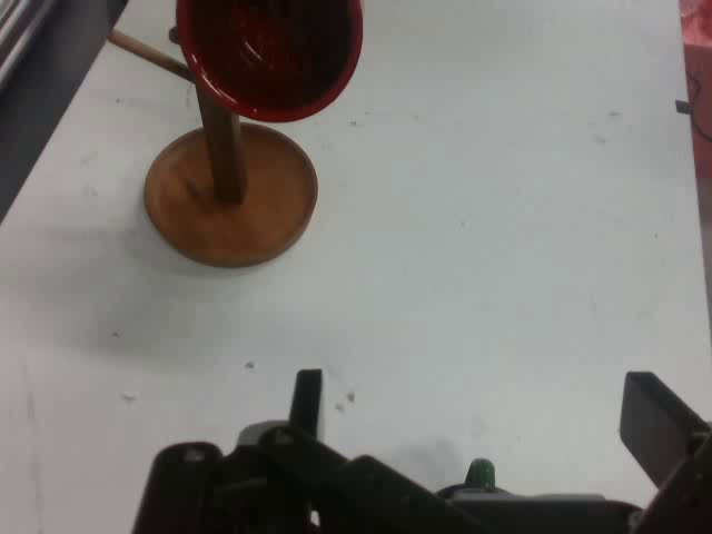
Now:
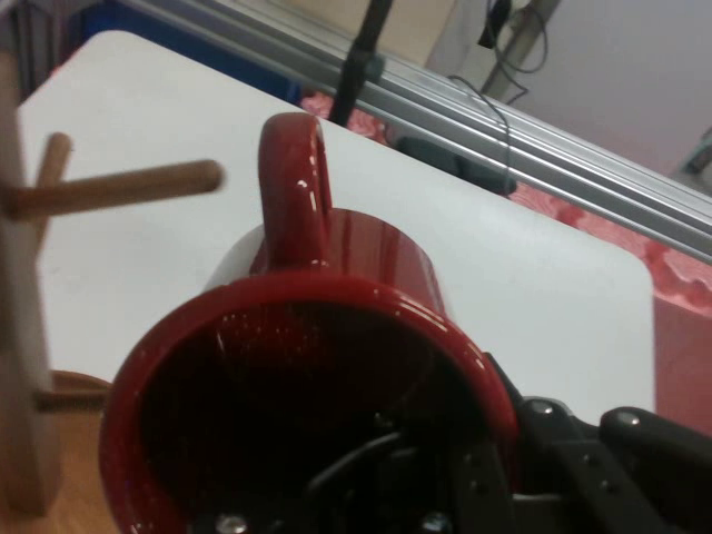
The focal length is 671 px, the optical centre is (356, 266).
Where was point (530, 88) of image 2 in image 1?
out of view
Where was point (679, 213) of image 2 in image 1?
out of view
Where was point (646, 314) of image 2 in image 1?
[675, 24]
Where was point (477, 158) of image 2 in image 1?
out of view
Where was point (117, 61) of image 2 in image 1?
out of view
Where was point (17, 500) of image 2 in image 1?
[222, 189]
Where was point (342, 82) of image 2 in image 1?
out of view
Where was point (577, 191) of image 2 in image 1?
out of view
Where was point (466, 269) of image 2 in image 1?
[510, 20]
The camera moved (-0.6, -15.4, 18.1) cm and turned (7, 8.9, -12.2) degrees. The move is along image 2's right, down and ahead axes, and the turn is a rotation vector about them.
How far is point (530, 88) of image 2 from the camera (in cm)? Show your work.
In image 1: out of view, so can't triangulate
Estimated depth ≈ 105.5 cm
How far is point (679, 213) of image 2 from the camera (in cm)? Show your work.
In image 1: out of view, so can't triangulate
Estimated depth ≈ 89.4 cm
